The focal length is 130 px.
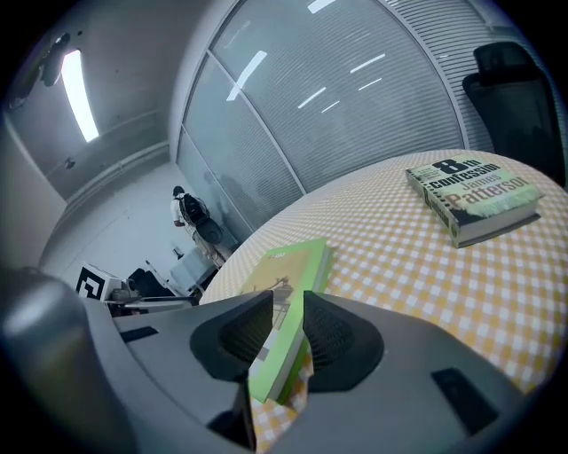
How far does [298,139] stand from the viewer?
814 millimetres

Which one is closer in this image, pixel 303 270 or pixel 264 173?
pixel 303 270

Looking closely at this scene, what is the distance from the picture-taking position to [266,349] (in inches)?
4.40

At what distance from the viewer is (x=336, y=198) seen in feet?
1.505

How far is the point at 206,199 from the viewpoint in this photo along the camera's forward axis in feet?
7.150

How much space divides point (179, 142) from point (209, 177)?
2.918 feet

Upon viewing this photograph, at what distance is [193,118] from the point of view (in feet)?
3.832

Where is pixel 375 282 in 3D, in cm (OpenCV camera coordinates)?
(11.2, 7.0, 14.0)

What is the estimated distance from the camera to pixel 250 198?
57.55 inches

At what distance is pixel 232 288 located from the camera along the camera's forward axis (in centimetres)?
31.8

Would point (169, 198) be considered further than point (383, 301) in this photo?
Yes

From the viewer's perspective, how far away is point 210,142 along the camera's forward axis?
4.151ft

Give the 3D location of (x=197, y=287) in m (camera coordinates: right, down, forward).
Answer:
(-1.535, 1.094, 2.006)

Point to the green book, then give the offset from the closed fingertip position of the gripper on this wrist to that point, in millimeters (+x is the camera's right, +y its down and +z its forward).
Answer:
(284,275), offset (7, 27, 102)

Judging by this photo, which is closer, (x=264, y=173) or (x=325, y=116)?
(x=325, y=116)

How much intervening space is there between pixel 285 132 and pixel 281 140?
6.5 cm

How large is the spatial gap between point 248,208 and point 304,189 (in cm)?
82.8

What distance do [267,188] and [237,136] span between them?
0.555 m
